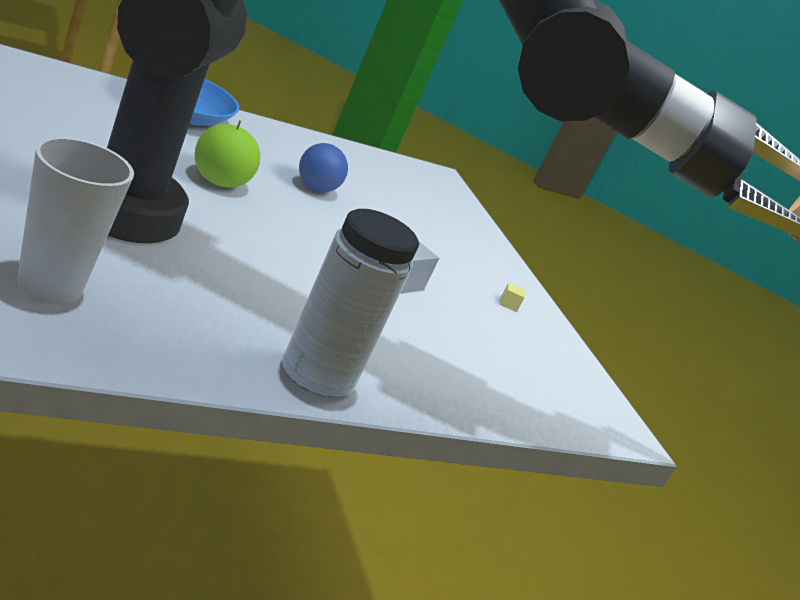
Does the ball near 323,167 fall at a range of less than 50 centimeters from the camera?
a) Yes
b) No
b
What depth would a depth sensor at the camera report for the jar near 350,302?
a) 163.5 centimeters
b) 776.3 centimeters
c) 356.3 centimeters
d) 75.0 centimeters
d
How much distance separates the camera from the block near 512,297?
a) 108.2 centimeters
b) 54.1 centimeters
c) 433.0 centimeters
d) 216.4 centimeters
a
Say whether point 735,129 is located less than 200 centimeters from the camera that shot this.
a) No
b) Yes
b
